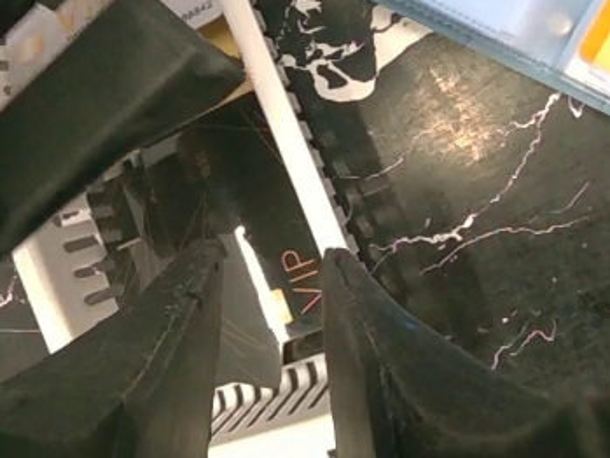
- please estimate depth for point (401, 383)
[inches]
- Looks like 3.2 inches.
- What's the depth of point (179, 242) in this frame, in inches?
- Looks like 9.9 inches.
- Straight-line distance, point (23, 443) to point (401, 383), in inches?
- 1.9 inches
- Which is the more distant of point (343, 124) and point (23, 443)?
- Point (343, 124) sits farther back.
